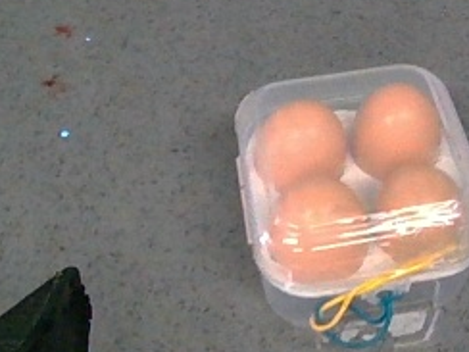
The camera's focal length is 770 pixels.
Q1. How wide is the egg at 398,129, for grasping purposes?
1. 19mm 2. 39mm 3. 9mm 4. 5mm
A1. 2

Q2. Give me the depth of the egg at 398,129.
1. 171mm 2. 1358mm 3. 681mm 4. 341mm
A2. 4

